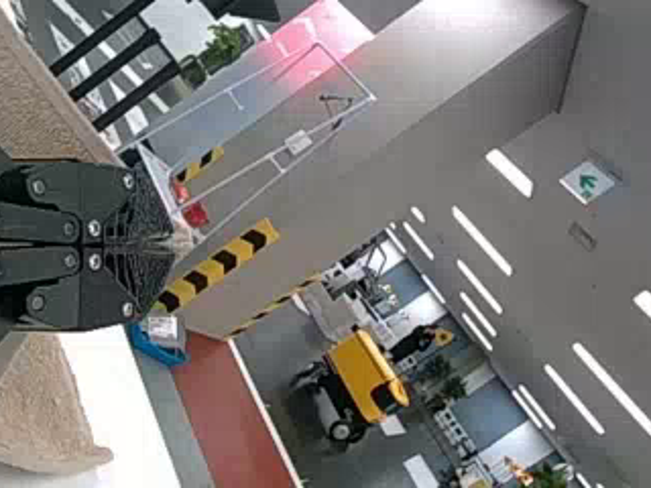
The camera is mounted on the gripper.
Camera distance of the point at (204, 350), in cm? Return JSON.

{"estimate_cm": 266.0}

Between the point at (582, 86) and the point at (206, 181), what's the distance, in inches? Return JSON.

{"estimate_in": 87.8}

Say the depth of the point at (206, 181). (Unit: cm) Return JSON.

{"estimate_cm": 251.2}

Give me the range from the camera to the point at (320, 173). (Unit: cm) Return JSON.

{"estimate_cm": 228.2}

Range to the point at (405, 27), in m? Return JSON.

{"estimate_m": 2.480}

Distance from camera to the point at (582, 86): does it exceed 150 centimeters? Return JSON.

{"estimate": true}

